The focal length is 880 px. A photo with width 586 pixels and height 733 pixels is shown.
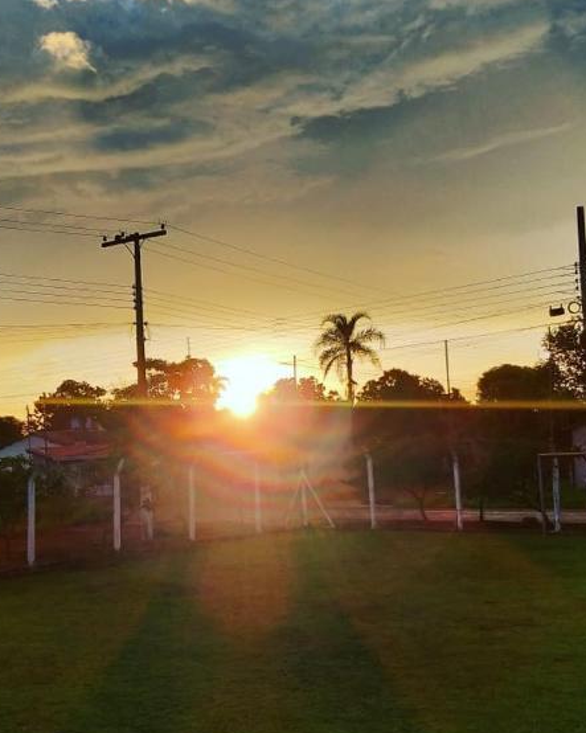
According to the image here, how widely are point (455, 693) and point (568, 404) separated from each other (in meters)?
19.8

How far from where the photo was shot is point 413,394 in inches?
2333

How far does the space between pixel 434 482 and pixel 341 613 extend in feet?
63.5

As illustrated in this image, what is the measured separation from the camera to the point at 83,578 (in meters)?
17.6

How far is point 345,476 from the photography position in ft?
165

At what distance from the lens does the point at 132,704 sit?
823cm

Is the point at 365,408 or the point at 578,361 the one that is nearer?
the point at 578,361

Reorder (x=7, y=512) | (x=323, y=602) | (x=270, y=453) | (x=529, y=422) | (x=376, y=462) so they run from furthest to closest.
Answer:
(x=270, y=453)
(x=529, y=422)
(x=376, y=462)
(x=7, y=512)
(x=323, y=602)

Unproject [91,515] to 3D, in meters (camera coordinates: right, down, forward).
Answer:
(-8.27, 6.14, 35.67)

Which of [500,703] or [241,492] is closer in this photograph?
[500,703]

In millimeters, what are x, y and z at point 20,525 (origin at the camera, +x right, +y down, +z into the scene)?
(-9883, 5804, 31343)

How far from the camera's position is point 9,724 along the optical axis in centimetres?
763

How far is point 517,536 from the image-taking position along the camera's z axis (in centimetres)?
2394

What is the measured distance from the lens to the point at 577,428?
26905 millimetres

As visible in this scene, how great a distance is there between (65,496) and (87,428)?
45.6m

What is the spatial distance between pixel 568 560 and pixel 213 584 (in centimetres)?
758

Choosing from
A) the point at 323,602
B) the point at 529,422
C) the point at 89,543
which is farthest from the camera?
the point at 529,422

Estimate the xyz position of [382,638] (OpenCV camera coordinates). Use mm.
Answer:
(1126, 3438, 11145)

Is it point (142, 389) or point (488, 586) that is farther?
point (142, 389)

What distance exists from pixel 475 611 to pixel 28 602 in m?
7.37

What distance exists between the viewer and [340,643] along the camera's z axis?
35.6 ft

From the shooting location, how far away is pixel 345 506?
44.0m

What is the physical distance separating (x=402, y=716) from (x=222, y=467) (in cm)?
2709
